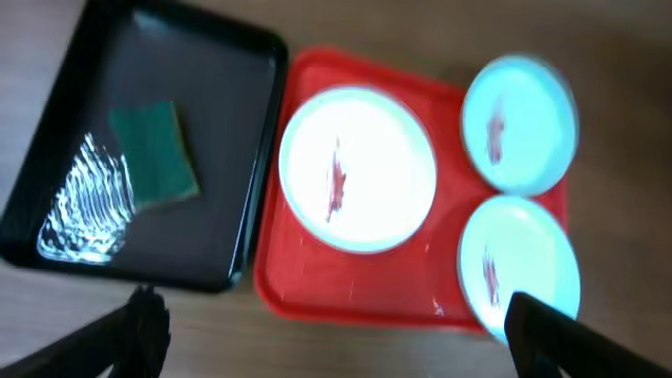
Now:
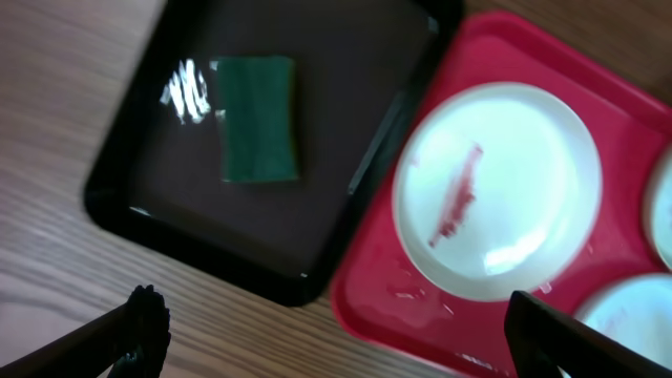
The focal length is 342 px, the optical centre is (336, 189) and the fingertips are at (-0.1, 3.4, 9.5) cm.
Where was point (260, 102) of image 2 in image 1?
[152, 136]
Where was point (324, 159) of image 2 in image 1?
[219, 173]
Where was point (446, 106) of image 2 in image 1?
[300, 112]
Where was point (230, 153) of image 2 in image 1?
[134, 182]
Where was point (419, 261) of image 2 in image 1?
[322, 236]
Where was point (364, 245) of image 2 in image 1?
[271, 237]
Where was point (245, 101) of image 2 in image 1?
[139, 140]
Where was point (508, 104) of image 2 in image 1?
[346, 103]
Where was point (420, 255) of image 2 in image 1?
[322, 231]
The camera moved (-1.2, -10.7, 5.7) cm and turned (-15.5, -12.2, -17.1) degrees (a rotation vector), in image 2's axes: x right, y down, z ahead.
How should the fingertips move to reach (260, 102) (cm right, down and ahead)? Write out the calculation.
Match in image 1: (152, 136)
Lens distortion: small
With the camera's turn undone = (152, 136) rotated by (15.5, 12.2, 17.1) degrees = (261, 1)
Parallax in y = 1 - 102 = -101 px
Pixels from centre = 1 - 189 = -188 px
Depth = (focal length * move down - pixels from centre * move ahead) / parallax = (342 * (-10.7) - (-188) * 5.7) / (-101) = (-3659.4 - (-1071.6)) / (-101) = -2587.8 / (-101) = 25.6 cm
Right of the camera = (x - centre x) * depth / focal length = (260 - 336) * 25.6 / 342 = -5.7 cm
Down from the camera = (y - centre y) * depth / focal length = (102 - 189) * 25.6 / 342 = -6.5 cm
From the fingertips = (right, down, depth) - fingertips = (-5.7, -6.5, 25.6) - (-0.1, 3.4, 9.5) = (-5.6, -9.9, 16.1) cm
Between the fingers? no
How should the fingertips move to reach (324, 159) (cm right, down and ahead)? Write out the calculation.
Match in image 1: (219, 173)
Lens distortion: small
With the camera's turn undone = (219, 173) rotated by (15.5, 12.2, 17.1) degrees = (314, 57)
Parallax in y = 57 - 159 = -102 px
Pixels from centre = 57 - 189 = -132 px
Depth = (focal length * move down - pixels from centre * move ahead) / parallax = (342 * (-10.7) - (-132) * 5.7) / (-102) = (-3659.4 - (-752.4)) / (-102) = -2907 / (-102) = 28.5 cm
Right of the camera = (x - centre x) * depth / focal length = (324 - 336) * 28.5 / 342 = -1.0 cm
Down from the camera = (y - centre y) * depth / focal length = (159 - 189) * 28.5 / 342 = -2.5 cm
From the fingertips = (right, down, depth) - fingertips = (-1.0, -2.5, 28.5) - (-0.1, 3.4, 9.5) = (-0.9, -5.9, 19.0) cm
Between the fingers? no
